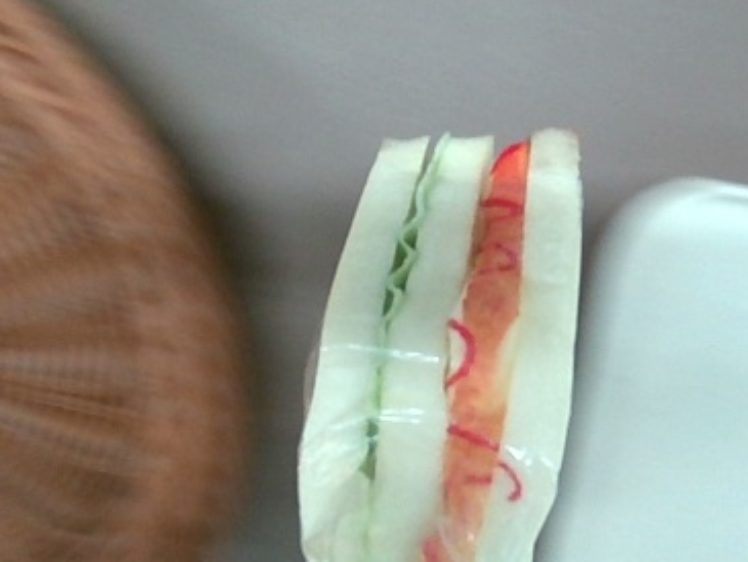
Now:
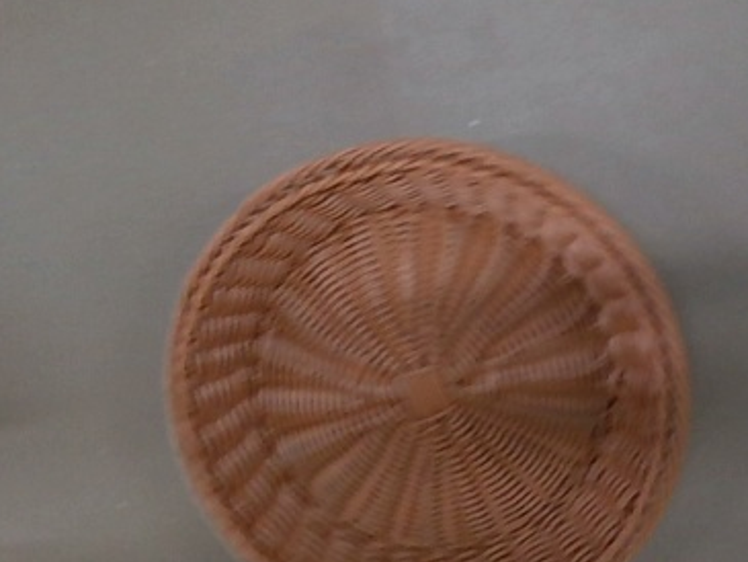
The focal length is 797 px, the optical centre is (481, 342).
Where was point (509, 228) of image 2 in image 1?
[10, 110]
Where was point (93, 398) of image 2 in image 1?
out of view
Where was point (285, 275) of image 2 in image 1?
out of view
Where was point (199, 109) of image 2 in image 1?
out of view
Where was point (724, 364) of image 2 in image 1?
hidden
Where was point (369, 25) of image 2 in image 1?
out of view
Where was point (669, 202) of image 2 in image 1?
[312, 155]
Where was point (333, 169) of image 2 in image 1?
out of view
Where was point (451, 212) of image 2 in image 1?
out of view
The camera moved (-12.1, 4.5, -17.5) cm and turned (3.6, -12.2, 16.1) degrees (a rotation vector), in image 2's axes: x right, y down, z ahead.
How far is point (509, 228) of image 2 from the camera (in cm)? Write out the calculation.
Match in image 1: (10, 110)
Lens distortion: small
Without the rotation = (10, 110) rotated by (-3.6, 12.2, -16.1) degrees = (185, 285)
Parallax in x = 185 - 509 = -324 px
Pixels from centre = 185 - 481 = -296 px
Depth = (focal length · move right - pixels from centre · move ahead) / parallax = (797 · (-12.1) - (-296) · (-17.5)) / (-324) = (-9643.7 - 5180) / (-324) = -14823.7 / (-324) = 45.8 cm
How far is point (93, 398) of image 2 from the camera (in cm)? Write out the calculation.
Match in image 1: out of view, so can't triangulate
Depth by eye ≈ 51.9 cm
